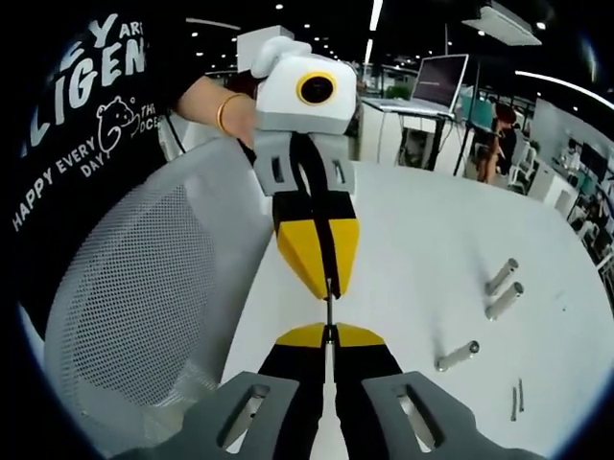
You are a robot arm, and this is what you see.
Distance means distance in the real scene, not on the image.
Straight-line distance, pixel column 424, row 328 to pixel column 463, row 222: 26 centimetres.
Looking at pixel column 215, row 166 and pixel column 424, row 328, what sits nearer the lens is pixel column 424, row 328.
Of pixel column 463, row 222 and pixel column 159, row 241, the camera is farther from pixel column 463, row 222.
